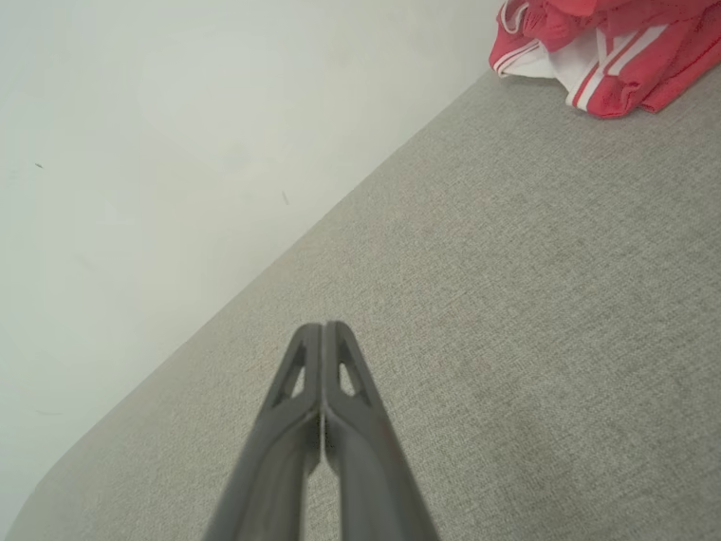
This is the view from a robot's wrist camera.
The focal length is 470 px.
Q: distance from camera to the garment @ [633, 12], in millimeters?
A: 226 mm
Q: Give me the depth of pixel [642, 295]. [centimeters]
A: 17.7 cm
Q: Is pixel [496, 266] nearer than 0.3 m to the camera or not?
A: Yes
